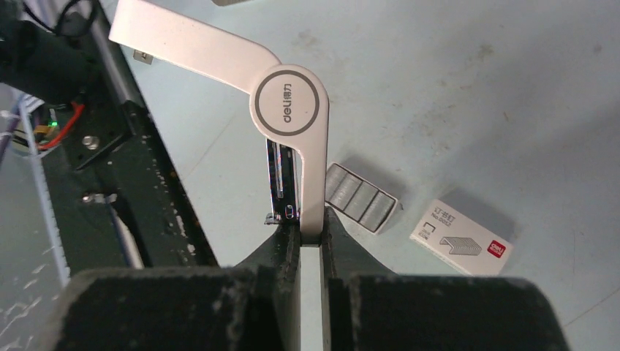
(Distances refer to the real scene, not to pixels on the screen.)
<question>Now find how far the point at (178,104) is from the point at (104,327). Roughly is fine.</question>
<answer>As the crow flies, the point at (104,327) to the point at (178,104) is 308 mm.</answer>
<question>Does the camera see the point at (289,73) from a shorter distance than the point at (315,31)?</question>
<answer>Yes.</answer>
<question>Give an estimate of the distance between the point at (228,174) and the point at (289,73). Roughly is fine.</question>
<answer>Taking depth into account, the point at (228,174) and the point at (289,73) are 187 mm apart.</answer>
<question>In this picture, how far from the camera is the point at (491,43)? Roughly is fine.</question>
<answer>The depth of the point at (491,43) is 240 mm.</answer>
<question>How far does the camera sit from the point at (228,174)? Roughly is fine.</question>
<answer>The point at (228,174) has a depth from the camera of 271 mm.</answer>
